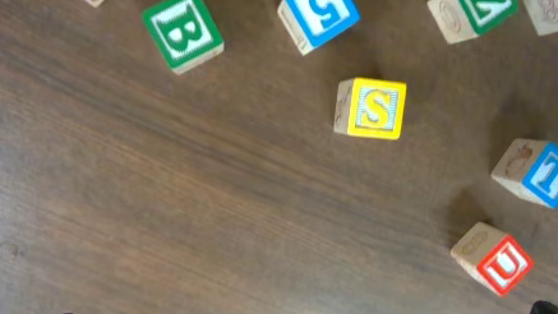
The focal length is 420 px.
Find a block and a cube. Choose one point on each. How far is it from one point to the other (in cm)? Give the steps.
Block: pixel (317, 10), depth: about 21.1 cm
Cube: pixel (372, 98), depth: about 22.3 cm
Gap in the image plane: about 5.2 cm
Depth gap = 22.3 - 21.1 = 1.2 cm
Distance = sqrt(gap in the image plane^2 + depth gap^2) = sqrt(5.2^2 + 1.2^2) = 5.3 cm
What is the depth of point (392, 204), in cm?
27.0
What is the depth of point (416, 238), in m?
0.277
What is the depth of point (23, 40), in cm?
22.0
